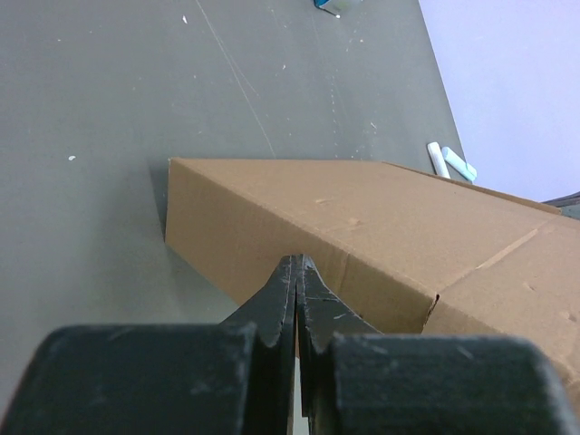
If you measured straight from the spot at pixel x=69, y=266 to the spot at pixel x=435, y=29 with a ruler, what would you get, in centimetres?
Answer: 83.5
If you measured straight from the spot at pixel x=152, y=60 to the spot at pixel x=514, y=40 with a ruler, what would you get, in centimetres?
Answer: 69.9
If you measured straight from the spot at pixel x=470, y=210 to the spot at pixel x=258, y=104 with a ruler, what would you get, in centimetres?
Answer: 20.9
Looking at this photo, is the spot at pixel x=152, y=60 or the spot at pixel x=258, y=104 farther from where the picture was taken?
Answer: spot at pixel x=258, y=104
